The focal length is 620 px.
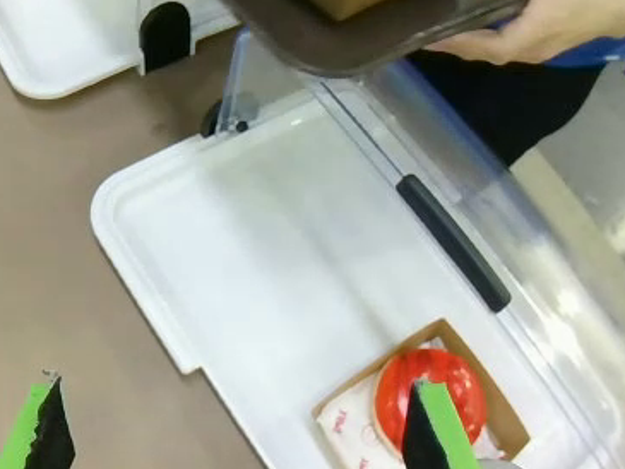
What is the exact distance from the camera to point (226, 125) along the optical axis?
52.5 centimetres

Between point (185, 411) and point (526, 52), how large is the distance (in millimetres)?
356

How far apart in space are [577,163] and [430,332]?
1.67 m

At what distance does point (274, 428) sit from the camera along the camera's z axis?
0.46 meters

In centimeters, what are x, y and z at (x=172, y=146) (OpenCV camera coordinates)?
(-13.0, -8.2, 56.3)

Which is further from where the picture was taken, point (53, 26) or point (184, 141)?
point (53, 26)

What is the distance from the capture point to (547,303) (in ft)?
1.84

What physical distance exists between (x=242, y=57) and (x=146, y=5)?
0.16 m

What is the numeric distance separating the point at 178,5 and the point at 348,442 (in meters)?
0.42

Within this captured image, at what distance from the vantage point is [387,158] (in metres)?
0.59

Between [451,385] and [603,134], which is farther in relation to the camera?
[603,134]

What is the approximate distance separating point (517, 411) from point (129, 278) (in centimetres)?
35.1

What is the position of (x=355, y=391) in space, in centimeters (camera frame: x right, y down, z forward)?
(3.6, 12.5, 48.6)

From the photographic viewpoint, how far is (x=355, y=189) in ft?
1.89

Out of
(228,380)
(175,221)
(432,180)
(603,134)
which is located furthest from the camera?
(603,134)

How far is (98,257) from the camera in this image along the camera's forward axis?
1.633ft

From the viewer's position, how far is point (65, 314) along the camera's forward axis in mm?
470

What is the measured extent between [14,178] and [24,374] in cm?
18.2

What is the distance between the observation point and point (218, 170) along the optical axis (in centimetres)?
55.2

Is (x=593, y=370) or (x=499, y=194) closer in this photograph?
(x=593, y=370)

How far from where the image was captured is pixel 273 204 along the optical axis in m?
0.55

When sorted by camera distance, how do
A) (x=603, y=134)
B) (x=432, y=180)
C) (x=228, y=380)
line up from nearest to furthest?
(x=228, y=380) → (x=432, y=180) → (x=603, y=134)

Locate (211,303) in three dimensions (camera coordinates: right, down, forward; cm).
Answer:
(-8.1, 5.6, 49.7)
